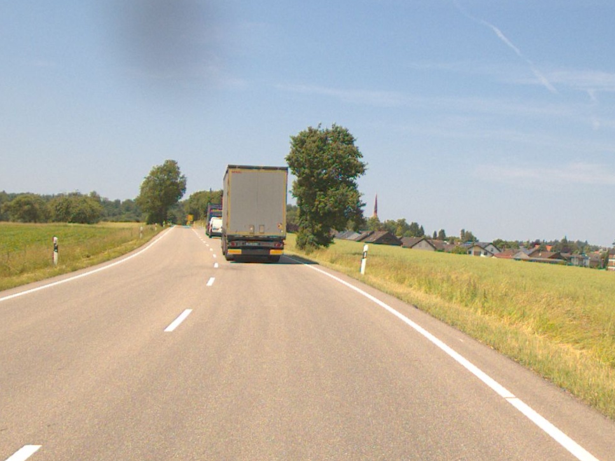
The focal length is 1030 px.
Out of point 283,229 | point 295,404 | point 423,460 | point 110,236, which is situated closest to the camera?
point 423,460

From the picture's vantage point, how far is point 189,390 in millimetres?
9851

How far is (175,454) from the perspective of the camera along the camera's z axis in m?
7.14

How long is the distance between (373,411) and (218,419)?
4.43 ft

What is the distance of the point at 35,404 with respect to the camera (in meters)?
9.12

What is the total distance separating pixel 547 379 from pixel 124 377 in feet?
14.5

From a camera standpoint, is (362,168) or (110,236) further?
(362,168)

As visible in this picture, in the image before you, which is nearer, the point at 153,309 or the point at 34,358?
the point at 34,358

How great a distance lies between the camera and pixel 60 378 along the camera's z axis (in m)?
10.6

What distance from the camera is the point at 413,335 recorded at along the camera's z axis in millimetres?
15050

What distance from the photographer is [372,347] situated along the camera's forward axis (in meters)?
13.5

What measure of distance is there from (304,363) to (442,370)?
159 centimetres

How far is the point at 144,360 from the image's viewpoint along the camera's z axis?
11.9 metres

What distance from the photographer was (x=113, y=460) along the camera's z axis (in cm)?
690

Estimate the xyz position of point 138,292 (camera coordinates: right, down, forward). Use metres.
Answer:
(-3.95, 1.38, 24.25)

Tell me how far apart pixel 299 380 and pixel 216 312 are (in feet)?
27.3

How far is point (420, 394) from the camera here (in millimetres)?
9668

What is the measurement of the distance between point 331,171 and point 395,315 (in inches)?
2343

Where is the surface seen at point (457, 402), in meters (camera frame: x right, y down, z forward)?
(1.37, 1.50, 9.32)

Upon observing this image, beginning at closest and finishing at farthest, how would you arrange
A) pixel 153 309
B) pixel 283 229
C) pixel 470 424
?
pixel 470 424 < pixel 153 309 < pixel 283 229

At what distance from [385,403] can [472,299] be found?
16442 millimetres

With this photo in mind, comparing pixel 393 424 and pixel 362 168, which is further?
pixel 362 168

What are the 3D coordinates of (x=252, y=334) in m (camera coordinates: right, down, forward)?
(-0.80, 1.44, 15.08)
